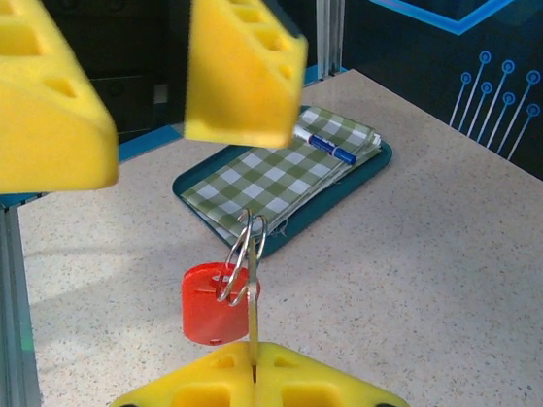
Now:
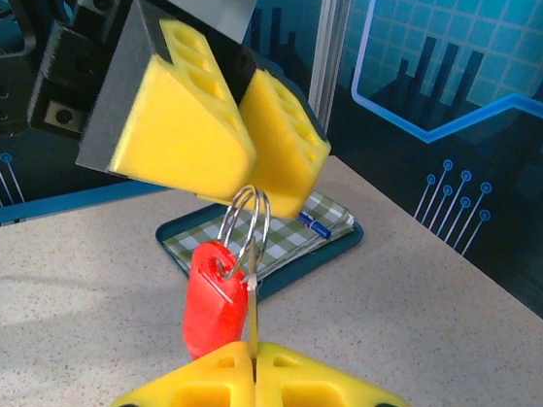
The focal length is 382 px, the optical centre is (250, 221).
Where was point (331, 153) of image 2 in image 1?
[349, 67]
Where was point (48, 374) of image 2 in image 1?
[90, 340]
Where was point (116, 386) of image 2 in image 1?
[154, 344]
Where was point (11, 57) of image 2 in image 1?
moved
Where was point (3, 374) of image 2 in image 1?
[51, 345]
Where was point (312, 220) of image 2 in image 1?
[334, 147]
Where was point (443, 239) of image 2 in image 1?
[485, 145]
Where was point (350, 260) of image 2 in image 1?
[380, 185]
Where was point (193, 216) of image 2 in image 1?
[208, 162]
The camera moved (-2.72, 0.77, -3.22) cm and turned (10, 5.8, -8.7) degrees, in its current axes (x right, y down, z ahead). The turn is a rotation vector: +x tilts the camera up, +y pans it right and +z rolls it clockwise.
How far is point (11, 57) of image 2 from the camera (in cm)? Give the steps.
In image 1: it moved, so can't triangulate
Depth ≈ 19.5 cm
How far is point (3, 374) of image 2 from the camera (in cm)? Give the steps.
In image 1: (51, 345)
Lens distortion: small
Without the rotation = (51, 345) rotated by (-10, -5.8, 8.7) degrees = (-43, 395)
Disparity in x = -43 - 3 = -46 px
Pixels from centre = -43 - 250 = -293 px
Depth = (focal length × move right - pixels from centre × move ahead) / disparity = (382 × (-2.72) - (-293) × (-3.22)) / (-46) = (-1039.04 - 943.46) / (-46) = -1982.5 / (-46) = 43.1 cm
